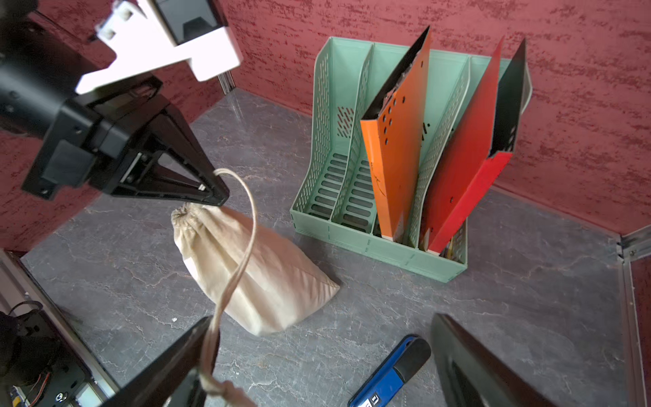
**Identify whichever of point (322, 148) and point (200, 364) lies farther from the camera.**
Point (322, 148) lies farther out.

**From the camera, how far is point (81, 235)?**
Point (81, 235) sits about 0.539 metres away.

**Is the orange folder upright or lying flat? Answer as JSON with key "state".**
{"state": "upright"}

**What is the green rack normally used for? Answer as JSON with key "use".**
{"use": "holding files and folders"}

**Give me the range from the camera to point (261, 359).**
The camera is 0.398 metres from point (261, 359).

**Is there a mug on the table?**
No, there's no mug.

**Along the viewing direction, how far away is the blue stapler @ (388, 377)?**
The camera is 0.340 metres from the blue stapler @ (388, 377).

